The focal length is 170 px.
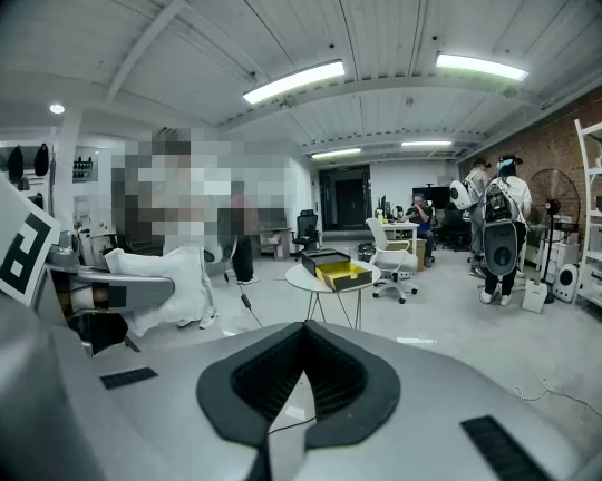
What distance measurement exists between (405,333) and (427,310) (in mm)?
456

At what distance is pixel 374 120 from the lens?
9.252ft

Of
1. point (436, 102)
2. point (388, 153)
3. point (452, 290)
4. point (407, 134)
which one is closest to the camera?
point (452, 290)

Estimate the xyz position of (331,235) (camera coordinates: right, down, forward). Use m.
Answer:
(0.999, -0.162, 5.431)

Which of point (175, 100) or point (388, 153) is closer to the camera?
point (175, 100)

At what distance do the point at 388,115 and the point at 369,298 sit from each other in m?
3.296

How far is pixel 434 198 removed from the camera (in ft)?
13.875

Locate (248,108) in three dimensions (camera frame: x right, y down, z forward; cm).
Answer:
(-88.7, -216.9, 229.2)

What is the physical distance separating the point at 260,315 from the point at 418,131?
4.771m

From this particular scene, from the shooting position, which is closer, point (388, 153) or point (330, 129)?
point (330, 129)

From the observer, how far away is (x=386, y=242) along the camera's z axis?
6.212 ft

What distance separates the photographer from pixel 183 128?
2.131 meters

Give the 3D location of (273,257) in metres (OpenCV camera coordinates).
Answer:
(-0.647, 0.411, 3.954)

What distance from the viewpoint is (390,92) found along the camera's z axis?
190.1 cm

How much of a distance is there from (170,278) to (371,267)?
0.886m

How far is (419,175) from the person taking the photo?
432.3 centimetres

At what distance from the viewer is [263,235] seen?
3946mm

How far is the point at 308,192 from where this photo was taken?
4.602 m

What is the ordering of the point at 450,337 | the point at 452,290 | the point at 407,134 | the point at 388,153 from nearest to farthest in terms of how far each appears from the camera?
the point at 450,337, the point at 452,290, the point at 407,134, the point at 388,153

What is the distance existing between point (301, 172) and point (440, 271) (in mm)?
3774

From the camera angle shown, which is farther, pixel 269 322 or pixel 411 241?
pixel 411 241

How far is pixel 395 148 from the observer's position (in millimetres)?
3874

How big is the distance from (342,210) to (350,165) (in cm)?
144.5
